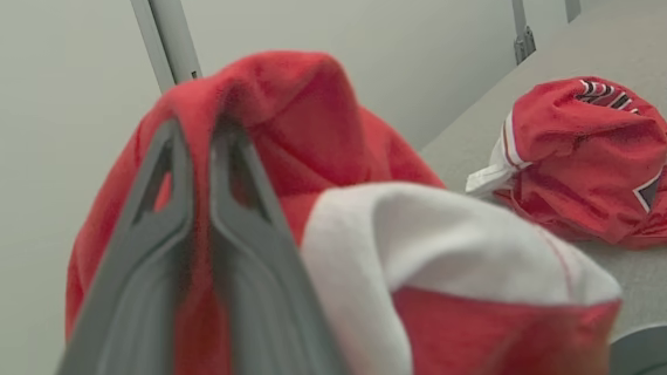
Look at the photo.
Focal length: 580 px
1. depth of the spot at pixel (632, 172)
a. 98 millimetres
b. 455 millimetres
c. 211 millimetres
b
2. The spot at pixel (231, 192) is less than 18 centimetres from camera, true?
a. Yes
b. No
a
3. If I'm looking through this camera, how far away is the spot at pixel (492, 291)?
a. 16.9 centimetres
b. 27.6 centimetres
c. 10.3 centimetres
c
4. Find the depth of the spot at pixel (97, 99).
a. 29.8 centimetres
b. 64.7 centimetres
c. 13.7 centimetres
b
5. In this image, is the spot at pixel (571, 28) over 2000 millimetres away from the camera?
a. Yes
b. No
b
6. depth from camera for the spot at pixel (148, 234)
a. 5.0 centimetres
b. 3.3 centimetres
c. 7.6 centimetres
c
